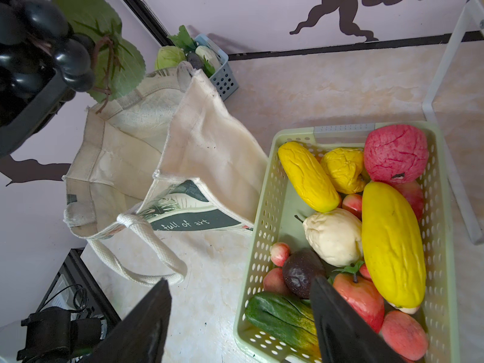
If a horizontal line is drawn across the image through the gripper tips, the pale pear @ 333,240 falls above it.
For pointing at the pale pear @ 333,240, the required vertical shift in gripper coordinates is down.
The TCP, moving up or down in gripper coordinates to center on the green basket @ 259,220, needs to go 109 millimeters down.
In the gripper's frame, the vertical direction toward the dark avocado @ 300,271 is down.
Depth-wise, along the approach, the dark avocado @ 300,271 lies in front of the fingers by 120 millimeters.
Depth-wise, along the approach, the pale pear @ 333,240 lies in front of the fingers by 131 millimeters.
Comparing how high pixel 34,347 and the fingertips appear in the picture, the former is lower.
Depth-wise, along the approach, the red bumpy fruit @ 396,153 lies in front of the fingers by 148 millimeters.
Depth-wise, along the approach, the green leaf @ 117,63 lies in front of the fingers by 139 millimeters.
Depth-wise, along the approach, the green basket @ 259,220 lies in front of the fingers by 179 millimeters.
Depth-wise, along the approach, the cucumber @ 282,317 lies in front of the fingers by 88 millimeters.
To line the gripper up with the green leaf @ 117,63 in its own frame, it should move 105 millimeters left and 87 millimeters up.
